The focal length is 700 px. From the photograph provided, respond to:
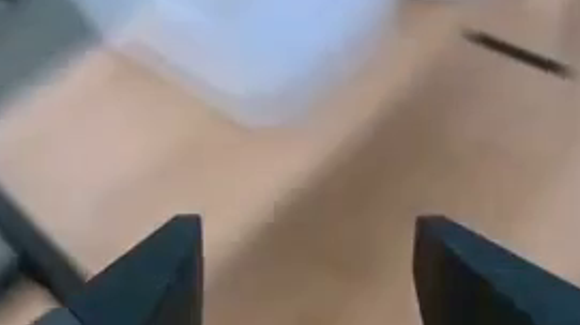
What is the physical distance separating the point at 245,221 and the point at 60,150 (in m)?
0.130

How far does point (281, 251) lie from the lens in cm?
51.1

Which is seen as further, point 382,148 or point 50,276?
point 382,148

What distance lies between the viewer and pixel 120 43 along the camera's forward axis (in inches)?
16.90

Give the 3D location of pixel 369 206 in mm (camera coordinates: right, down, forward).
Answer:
(58, 32, 525)

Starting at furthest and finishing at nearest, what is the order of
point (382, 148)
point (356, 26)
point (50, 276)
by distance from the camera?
1. point (382, 148)
2. point (356, 26)
3. point (50, 276)

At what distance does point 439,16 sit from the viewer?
1.382ft

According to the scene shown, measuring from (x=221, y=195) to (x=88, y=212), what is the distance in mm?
72

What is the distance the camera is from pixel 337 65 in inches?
14.52

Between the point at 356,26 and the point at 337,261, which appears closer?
the point at 356,26

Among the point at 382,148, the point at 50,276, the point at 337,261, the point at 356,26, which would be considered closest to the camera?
the point at 50,276

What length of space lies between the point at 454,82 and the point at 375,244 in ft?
0.576

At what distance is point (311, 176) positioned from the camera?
14.14 inches

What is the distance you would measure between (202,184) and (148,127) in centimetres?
6.2

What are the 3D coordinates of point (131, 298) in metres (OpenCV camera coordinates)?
(-0.018, 0.015, 0.078)

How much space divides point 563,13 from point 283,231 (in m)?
0.322

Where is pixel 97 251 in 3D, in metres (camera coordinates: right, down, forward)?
(-0.098, 0.045, 0.347)

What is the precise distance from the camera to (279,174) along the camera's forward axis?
36.3 centimetres

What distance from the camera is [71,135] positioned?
408 mm

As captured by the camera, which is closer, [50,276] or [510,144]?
[50,276]

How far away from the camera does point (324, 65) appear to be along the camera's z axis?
354mm

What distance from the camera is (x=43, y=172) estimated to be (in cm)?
39.2

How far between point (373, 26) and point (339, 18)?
2.26 inches
